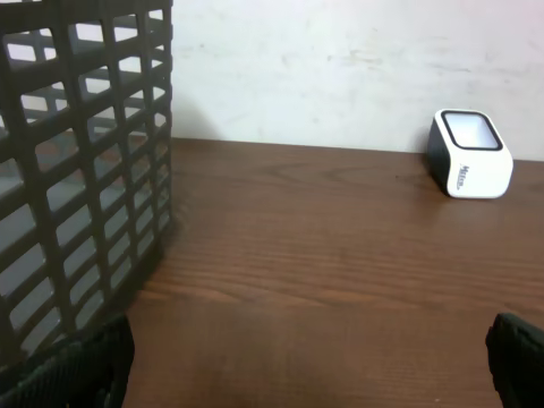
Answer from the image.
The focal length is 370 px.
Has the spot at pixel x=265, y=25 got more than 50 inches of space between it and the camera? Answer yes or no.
No

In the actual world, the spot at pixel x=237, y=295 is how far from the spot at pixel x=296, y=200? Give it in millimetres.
171 millimetres

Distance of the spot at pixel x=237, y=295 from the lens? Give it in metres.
0.33 metres

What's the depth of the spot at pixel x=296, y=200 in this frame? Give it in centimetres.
47 centimetres

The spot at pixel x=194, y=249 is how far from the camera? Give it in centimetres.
38 centimetres

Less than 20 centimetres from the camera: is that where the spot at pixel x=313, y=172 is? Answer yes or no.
No

